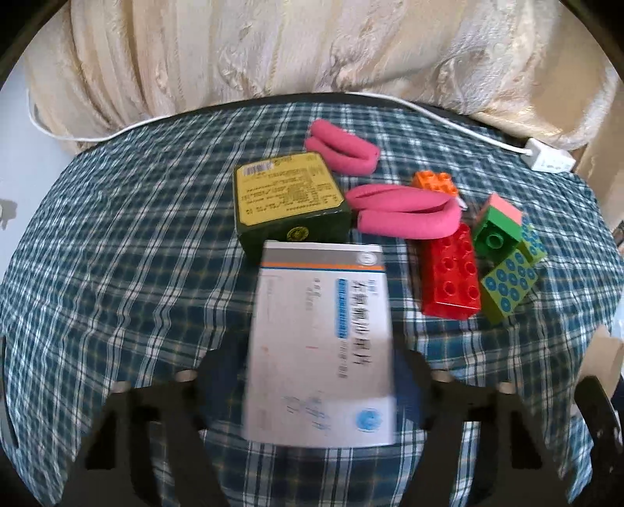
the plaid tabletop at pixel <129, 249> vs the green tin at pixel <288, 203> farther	The plaid tabletop
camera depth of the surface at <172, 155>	232 millimeters
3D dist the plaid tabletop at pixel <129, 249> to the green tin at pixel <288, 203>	145 millimeters
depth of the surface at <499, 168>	212 millimeters
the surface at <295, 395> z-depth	87 millimeters
